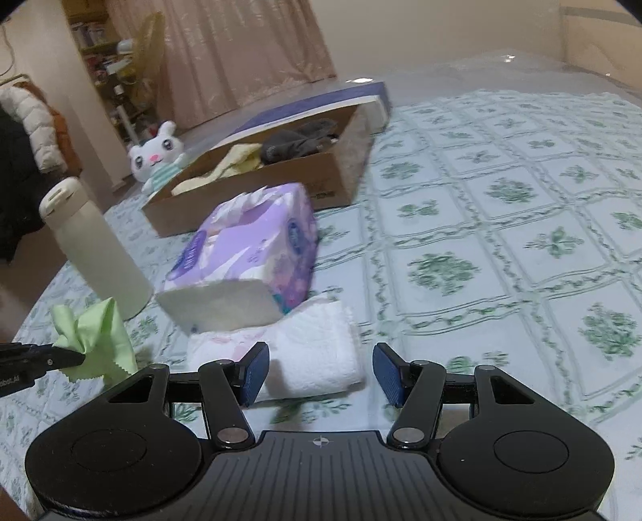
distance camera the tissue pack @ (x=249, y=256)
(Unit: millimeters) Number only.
190

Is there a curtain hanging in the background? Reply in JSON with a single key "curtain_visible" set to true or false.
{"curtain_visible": true}

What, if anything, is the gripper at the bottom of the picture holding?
The gripper at the bottom is open and isn't holding anything.

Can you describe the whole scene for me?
A black gripper reaches over a table covered with a white cloth patterned in green leaves, where a folded white towel, a purple and white tissue pack, a pale bottle and an open cardboard box with cloth items inside are set out. A white bunny toy sits by the box, and at the left edge another black tool meets a light green cloth. Behind the table are a pinkish curtain, shelves and some hanging jackets.

